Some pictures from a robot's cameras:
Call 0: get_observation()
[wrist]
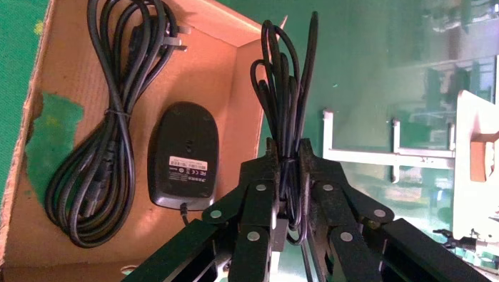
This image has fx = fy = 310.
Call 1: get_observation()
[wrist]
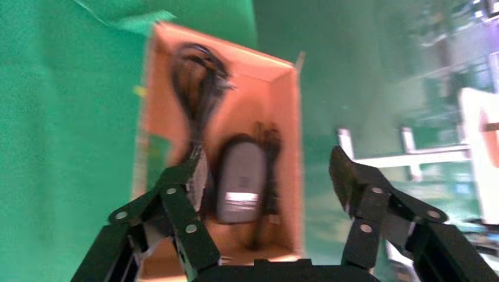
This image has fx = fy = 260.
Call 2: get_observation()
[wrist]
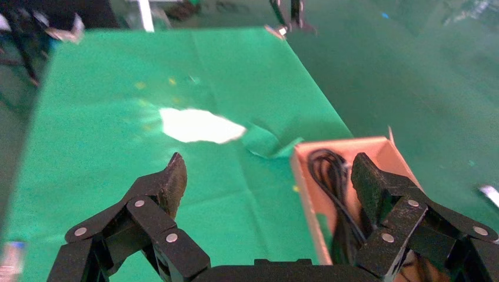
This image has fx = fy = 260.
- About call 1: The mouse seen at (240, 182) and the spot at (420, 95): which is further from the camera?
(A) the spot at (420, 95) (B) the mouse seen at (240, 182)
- A
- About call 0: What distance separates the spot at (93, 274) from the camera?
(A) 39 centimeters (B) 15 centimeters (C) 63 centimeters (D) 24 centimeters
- D
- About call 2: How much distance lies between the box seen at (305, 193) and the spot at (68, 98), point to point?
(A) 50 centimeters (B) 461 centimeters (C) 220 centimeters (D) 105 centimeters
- A
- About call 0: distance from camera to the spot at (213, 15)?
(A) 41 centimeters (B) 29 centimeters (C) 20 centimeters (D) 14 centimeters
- B
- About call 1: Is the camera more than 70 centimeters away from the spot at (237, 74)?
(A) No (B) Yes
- A
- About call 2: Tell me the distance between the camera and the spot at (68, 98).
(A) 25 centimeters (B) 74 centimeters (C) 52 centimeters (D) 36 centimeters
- C
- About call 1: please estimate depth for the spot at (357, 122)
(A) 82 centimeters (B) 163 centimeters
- B
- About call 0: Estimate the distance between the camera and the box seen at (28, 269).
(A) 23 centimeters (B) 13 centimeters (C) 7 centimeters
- A
